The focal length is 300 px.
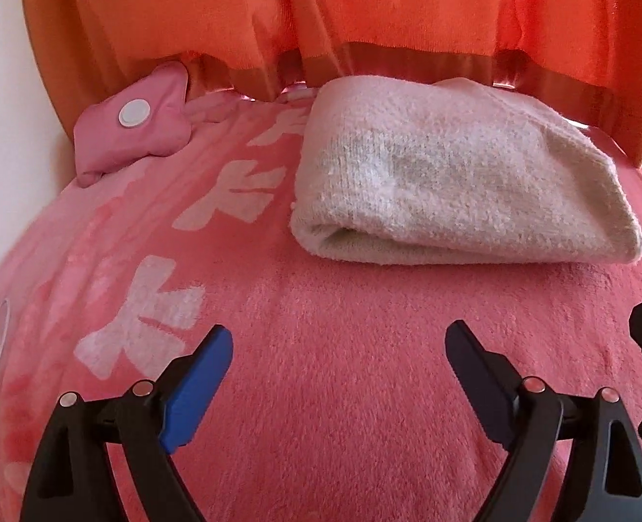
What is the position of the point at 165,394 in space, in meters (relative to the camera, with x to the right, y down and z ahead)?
(-0.043, 0.037, 0.069)

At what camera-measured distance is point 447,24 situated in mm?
260

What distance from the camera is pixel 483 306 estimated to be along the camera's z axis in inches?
5.73

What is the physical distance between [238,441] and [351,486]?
5.5 centimetres

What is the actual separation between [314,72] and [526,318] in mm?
389

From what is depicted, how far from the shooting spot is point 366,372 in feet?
0.451

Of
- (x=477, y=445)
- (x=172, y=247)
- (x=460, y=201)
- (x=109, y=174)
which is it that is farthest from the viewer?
(x=109, y=174)

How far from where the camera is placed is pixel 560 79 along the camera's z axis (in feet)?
0.846

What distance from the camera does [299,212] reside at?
15.7cm

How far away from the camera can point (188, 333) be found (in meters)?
0.166

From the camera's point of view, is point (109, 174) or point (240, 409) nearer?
point (240, 409)

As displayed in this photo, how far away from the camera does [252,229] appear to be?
0.225 metres

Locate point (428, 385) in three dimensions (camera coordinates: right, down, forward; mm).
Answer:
(50, 59, 126)

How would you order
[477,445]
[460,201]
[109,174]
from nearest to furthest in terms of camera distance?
[477,445]
[460,201]
[109,174]

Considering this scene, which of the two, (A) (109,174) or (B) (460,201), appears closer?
(B) (460,201)

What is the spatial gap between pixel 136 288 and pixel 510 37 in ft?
1.666

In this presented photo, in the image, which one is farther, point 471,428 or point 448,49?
point 448,49

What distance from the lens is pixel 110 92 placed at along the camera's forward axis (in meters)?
0.374

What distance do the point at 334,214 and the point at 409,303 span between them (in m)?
0.064

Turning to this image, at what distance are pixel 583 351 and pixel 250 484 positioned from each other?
17.7cm

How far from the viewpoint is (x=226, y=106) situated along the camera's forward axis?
0.400 metres

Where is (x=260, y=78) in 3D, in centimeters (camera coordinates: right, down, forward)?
(-9.1, -25.9, 36.8)

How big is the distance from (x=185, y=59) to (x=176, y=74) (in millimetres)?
28
